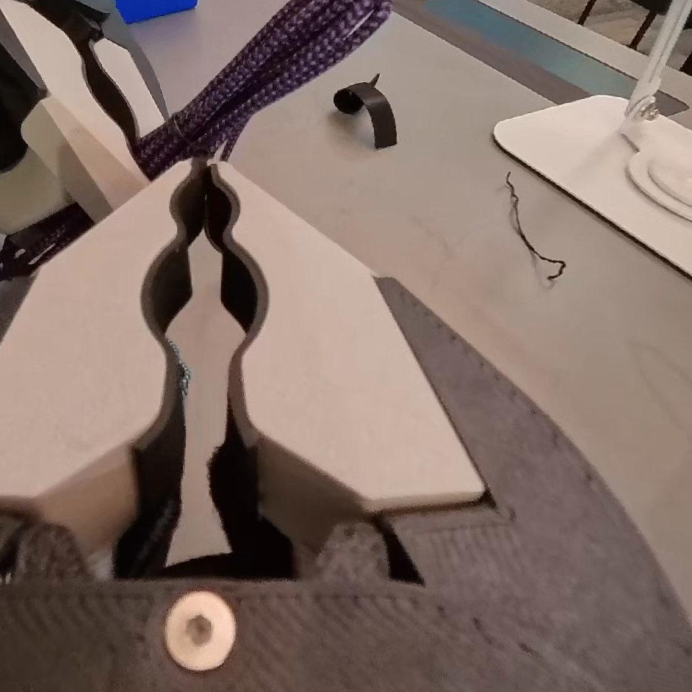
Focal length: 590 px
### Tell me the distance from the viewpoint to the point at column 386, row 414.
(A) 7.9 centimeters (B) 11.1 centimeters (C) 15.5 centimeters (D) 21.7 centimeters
(A) 7.9 centimeters

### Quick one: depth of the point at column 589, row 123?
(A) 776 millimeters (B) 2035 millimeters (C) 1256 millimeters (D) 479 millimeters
(D) 479 millimeters

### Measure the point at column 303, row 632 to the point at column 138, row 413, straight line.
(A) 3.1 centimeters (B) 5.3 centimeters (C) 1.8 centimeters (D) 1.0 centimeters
(A) 3.1 centimeters

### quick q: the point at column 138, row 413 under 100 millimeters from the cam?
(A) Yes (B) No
(A) Yes

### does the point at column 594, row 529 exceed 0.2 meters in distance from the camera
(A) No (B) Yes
(A) No

